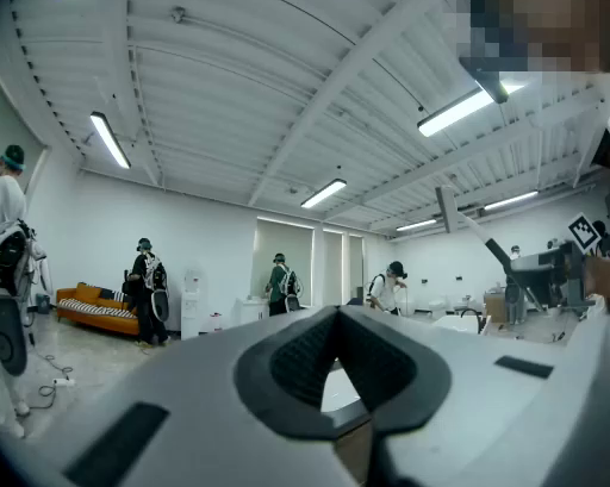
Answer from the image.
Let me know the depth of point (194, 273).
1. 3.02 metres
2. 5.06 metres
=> 1. 3.02 metres
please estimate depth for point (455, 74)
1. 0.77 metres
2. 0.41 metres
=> 1. 0.77 metres
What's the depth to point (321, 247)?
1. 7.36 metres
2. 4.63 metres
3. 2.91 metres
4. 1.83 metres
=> 2. 4.63 metres
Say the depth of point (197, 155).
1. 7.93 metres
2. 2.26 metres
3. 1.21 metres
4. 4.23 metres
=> 2. 2.26 metres
